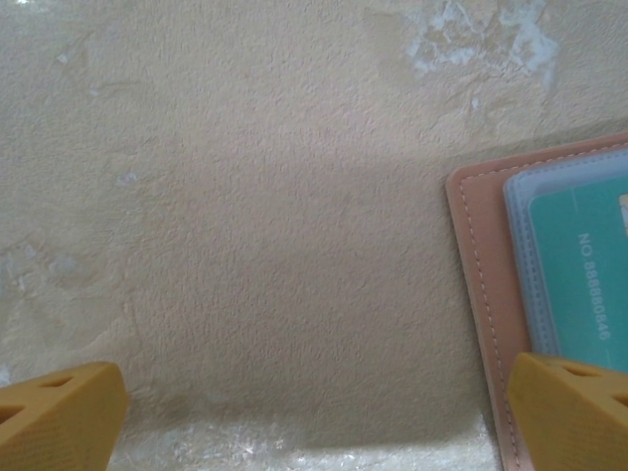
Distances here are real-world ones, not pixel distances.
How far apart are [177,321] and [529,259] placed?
9.3cm

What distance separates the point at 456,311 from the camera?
4.19 inches

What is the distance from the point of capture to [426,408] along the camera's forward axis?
0.106m

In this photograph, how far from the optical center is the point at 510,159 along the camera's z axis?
10.6cm

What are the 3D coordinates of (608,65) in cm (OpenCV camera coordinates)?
(8.2, -4.7, 10.8)

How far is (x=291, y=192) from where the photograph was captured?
104mm

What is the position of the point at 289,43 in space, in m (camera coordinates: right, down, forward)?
(-0.007, -0.052, 0.103)

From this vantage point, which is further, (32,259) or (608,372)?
(32,259)

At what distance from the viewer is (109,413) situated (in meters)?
0.088

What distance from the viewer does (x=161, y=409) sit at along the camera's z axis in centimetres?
10.3

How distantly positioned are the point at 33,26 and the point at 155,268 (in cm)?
7.2

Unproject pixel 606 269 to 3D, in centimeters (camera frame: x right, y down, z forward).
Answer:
(7.3, 0.9, 9.7)

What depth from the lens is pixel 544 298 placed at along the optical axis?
0.099 m

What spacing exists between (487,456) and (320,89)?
4.36 inches

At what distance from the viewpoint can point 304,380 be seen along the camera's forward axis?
105mm

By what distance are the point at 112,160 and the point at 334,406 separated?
3.50 inches

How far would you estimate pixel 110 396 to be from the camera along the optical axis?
89 mm

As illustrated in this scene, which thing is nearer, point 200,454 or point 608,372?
point 608,372

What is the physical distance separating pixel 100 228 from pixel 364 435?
0.090 meters

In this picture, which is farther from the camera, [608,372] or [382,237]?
[382,237]

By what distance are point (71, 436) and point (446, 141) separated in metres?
0.111
